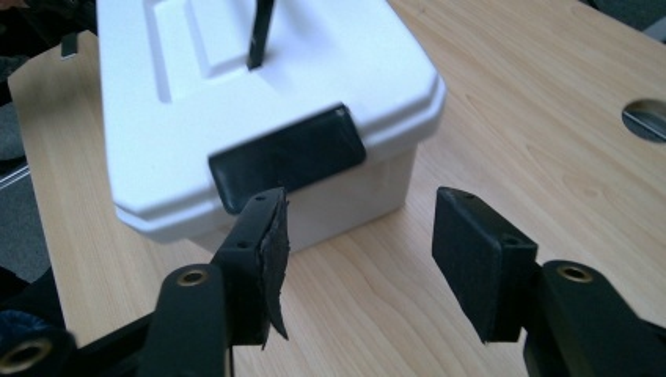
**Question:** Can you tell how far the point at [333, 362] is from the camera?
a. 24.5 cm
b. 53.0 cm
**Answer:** a.

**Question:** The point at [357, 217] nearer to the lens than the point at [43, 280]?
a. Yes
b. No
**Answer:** a.

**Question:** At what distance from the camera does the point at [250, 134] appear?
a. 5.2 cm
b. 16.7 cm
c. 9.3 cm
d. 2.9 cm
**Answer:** b.

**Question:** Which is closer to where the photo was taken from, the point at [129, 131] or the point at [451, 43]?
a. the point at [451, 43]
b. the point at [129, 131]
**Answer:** b.

